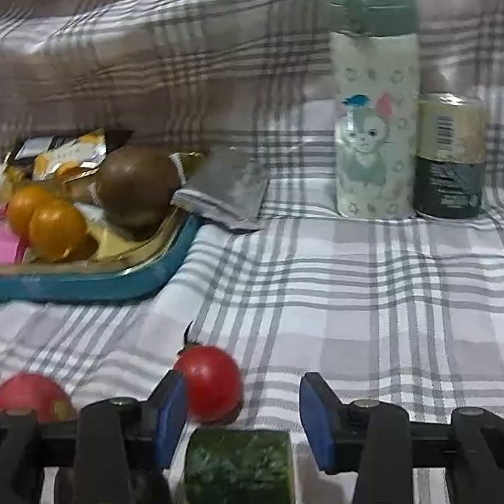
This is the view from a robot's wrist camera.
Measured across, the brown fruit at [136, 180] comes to 6.0 centimeters.
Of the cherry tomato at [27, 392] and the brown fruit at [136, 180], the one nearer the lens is the cherry tomato.
